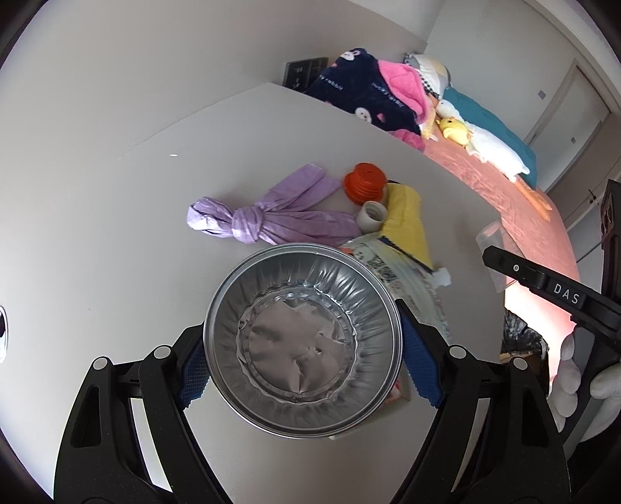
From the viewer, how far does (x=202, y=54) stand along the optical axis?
21.4cm

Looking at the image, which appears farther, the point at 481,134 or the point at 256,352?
the point at 481,134

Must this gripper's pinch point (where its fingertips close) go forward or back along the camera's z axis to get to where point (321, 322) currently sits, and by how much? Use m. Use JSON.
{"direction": "back", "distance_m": 0.028}

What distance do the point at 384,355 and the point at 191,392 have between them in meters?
0.077

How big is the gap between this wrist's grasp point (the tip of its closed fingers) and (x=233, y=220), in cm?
9.0

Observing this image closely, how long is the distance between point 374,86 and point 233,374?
1.799ft

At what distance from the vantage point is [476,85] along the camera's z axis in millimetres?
1556

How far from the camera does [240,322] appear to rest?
0.307 feet

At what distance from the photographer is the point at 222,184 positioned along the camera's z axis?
0.220 m

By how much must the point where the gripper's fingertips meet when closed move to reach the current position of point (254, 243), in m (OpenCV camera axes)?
(-0.046, -0.037, 0.062)

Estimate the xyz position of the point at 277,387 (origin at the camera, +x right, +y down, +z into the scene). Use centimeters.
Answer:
(-1.4, 5.8, 8.5)

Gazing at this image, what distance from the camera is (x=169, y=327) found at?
14.2cm

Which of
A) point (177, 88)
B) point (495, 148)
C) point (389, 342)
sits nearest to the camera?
point (389, 342)

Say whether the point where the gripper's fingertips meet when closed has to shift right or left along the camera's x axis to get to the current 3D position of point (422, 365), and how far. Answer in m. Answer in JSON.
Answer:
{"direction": "right", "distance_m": 0.042}

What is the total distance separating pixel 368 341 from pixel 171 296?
14.1 centimetres

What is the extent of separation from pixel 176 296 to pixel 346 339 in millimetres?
128

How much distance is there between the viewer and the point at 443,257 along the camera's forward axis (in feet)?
0.764

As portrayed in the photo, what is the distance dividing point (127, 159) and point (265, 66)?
289mm

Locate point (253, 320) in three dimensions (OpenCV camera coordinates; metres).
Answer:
(-0.024, 0.032, 0.097)

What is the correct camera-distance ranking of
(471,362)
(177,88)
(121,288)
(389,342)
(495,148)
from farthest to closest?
(495,148)
(177,88)
(121,288)
(389,342)
(471,362)

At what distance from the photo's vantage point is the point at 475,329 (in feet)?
0.637

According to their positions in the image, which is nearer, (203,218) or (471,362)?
(471,362)

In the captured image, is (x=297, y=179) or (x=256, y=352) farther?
(x=297, y=179)

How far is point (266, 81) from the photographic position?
0.369 m

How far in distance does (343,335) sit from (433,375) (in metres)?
0.046

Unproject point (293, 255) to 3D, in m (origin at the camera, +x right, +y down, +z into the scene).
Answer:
(-0.008, 0.004, 0.104)

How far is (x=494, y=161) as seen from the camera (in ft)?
3.647
